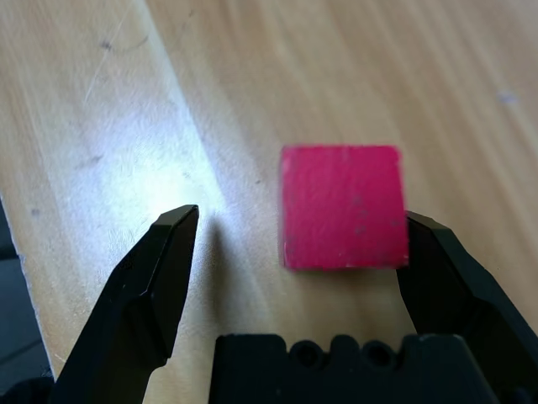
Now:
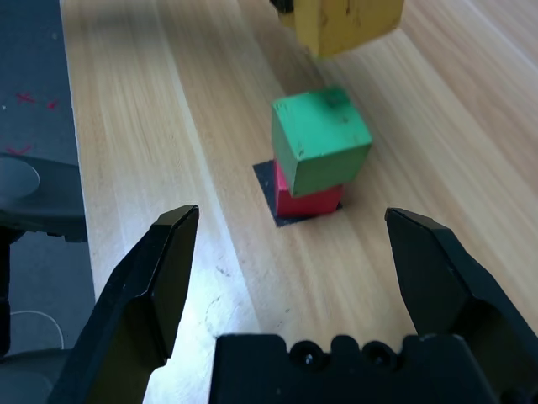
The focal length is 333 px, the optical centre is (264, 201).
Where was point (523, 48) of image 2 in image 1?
out of view
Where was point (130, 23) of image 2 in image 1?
out of view
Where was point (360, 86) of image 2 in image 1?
out of view
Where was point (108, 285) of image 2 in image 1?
on the gripper
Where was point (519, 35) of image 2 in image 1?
out of view
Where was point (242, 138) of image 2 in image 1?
out of view
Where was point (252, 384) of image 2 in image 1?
on the gripper
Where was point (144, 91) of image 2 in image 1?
out of view
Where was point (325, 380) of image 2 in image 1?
on the gripper
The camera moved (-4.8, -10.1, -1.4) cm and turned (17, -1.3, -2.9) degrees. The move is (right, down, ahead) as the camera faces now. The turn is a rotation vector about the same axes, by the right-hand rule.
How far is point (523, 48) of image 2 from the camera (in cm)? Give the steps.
In image 1: out of view, so can't triangulate
Estimated depth ≈ 31.9 cm
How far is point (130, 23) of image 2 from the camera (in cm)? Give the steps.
In image 1: out of view, so can't triangulate
Estimated depth ≈ 33.5 cm
